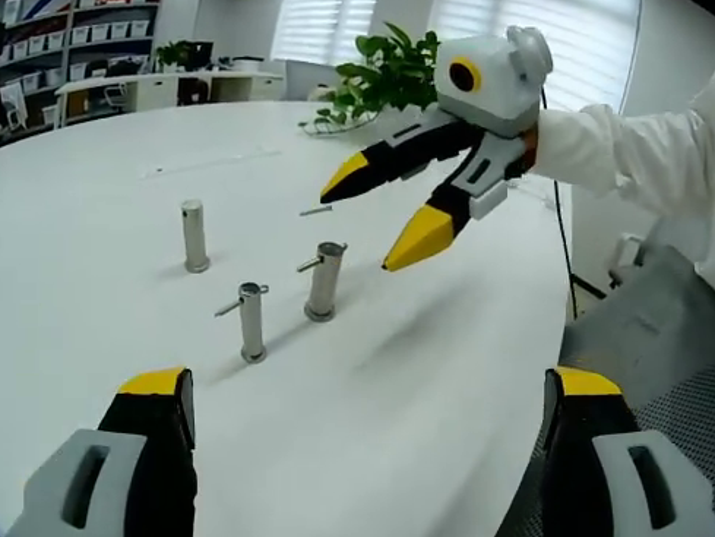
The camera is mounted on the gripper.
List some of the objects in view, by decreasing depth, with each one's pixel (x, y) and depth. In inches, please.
1. white desk: [154, 89], 80.5 in
2. green potted plant: [396, 70], 29.1 in
3. metal cylinder: [196, 259], 10.0 in
4. metal cylinder: [319, 306], 9.6 in
5. metal cylinder: [253, 350], 7.7 in

